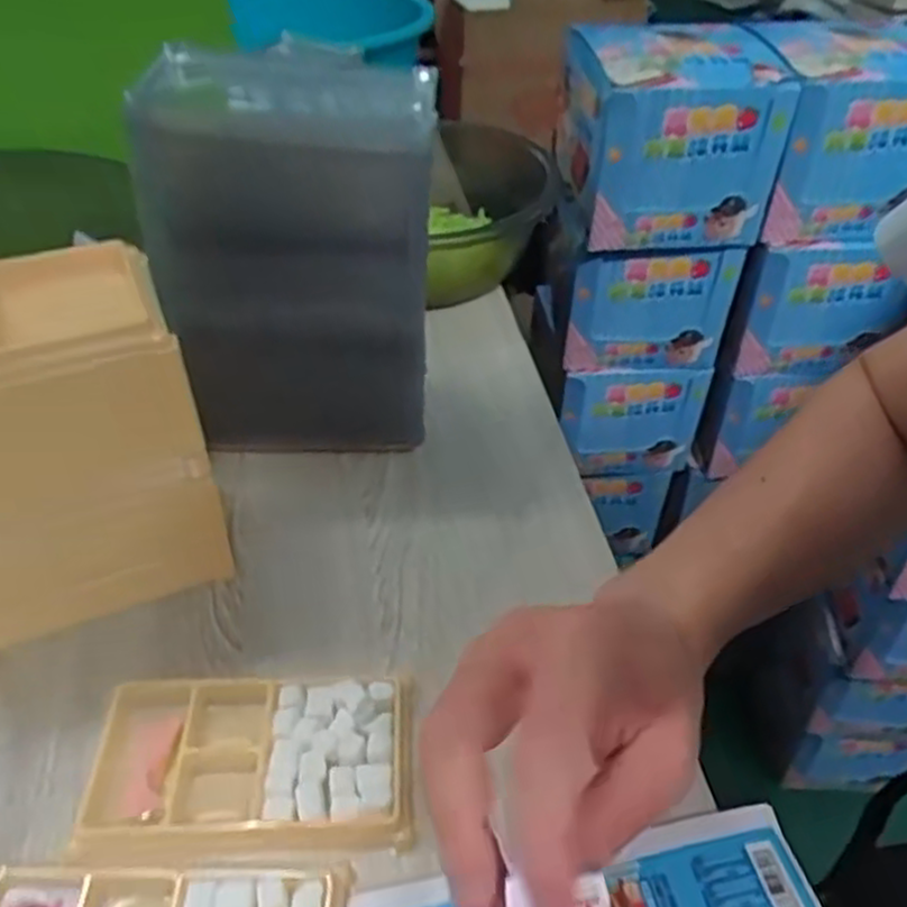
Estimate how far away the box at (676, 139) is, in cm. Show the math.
Opposite edges: (557, 138), (787, 138)
Actual size ~ 19.2 cm
Apparent size = 787 - 557 = 230 px
Focal length ~ 820 px
Depth = focal length * actual size / apparent size = 820 * 19.2 / 230 = 68.5 cm
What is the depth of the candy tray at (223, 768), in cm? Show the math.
Opposite edges: (92, 770), (411, 761)
Actual size ~ 13.5 cm
Apparent size = sqrt((411 - 92)**2 + (770 - 761)**2) = 319 px
Depth = focal length * actual size / apparent size = 820 * 13.5 / 319 = 34.7 cm
